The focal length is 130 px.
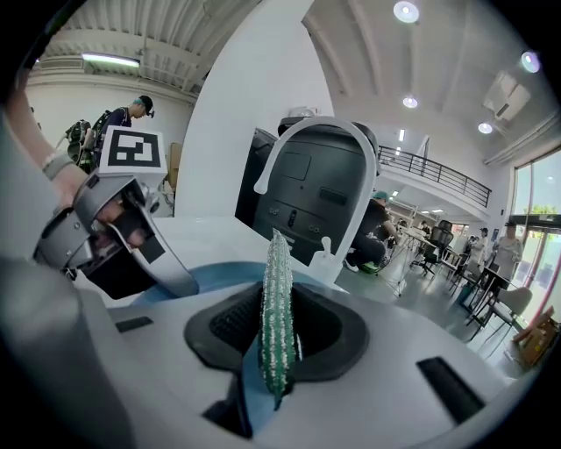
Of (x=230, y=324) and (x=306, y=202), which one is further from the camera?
(x=306, y=202)

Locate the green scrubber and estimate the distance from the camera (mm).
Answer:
[279, 299], 83 mm

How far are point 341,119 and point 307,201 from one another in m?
0.424

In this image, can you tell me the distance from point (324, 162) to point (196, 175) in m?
0.562

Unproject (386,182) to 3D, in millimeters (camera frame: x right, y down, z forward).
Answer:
(4316, -1512, 4474)

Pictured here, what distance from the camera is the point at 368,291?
117.6cm

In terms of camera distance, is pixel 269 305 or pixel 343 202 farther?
pixel 343 202

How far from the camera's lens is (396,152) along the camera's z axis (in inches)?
156.28

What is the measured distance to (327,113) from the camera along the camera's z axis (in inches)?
93.13

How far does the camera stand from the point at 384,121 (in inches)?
137.18

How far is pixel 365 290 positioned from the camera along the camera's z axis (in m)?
1.187

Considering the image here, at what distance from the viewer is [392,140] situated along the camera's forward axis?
3.840 m

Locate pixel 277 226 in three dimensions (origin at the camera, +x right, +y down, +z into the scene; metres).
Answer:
(-0.018, 0.037, 0.690)

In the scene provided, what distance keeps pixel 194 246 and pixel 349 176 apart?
611 millimetres

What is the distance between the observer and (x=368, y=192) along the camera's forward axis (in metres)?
0.177

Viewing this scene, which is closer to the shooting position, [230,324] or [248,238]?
[230,324]

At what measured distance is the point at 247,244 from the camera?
409mm

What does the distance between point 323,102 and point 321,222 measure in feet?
9.861
